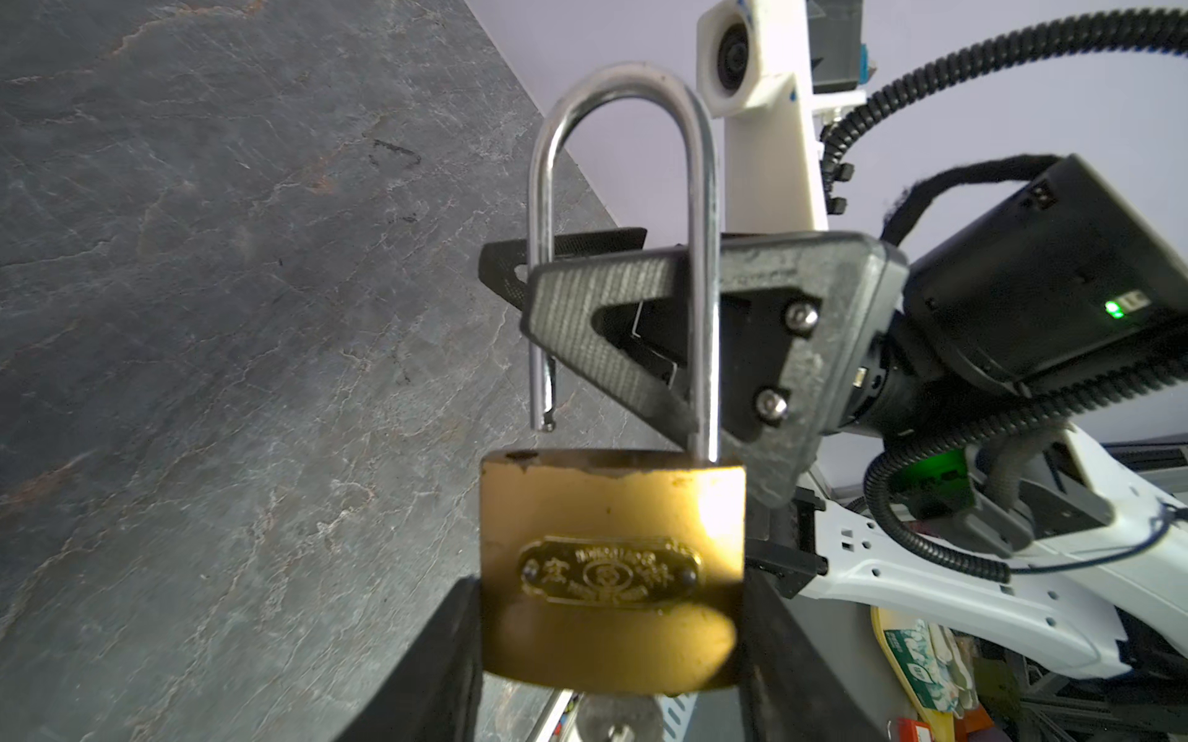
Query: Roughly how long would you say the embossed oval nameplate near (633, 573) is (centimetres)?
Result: 3.6
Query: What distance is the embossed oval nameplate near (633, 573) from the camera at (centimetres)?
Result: 8.1
